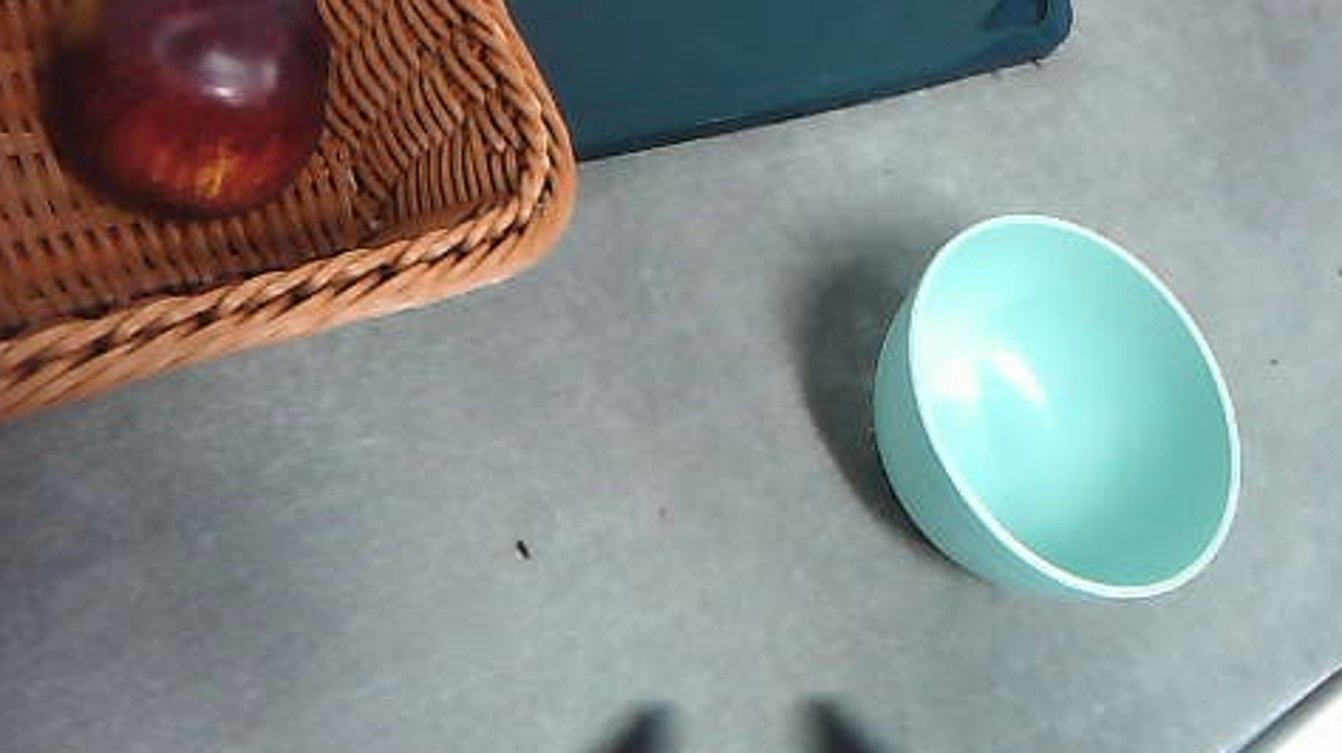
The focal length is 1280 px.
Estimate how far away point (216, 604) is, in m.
0.304
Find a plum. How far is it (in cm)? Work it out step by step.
Pixel: (196, 66)
Endpoints: (49, 72), (327, 72)
Size in pixels = 327 - 49 = 278 px
Actual size: about 6.0 cm
Depth = focal length * actual size / size in pixels = 1280 * 6.0 / 278 = 27.6 cm
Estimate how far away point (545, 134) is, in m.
0.315
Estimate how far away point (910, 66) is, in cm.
47.1
